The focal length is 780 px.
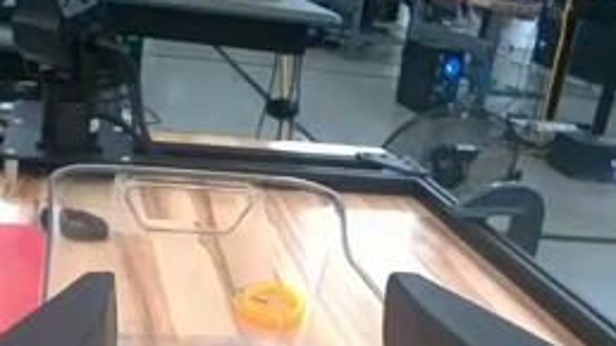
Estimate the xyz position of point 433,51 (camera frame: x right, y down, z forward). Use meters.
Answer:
(0.713, -0.719, 4.733)

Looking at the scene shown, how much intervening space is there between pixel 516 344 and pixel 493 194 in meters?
0.694

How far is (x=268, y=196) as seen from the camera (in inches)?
30.03

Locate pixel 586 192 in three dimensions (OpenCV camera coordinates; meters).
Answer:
(1.376, 0.097, 4.162)

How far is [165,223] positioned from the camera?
65.7 cm

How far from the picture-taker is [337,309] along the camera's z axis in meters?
0.566

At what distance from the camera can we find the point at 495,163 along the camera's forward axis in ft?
10.454

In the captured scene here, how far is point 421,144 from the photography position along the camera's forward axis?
10.316ft

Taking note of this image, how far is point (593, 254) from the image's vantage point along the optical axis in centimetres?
331.7

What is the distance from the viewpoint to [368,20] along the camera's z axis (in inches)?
211.87

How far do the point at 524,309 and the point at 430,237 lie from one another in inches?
5.47

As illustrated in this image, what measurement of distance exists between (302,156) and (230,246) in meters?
0.251

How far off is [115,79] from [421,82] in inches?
163.27

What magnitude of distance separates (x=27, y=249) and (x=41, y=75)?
0.328 meters

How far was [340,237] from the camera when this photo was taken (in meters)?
0.699

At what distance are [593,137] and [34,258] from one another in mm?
4226

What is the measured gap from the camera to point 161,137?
33.31 inches

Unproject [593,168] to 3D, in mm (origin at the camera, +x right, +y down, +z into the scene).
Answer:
(1441, -24, 4255)
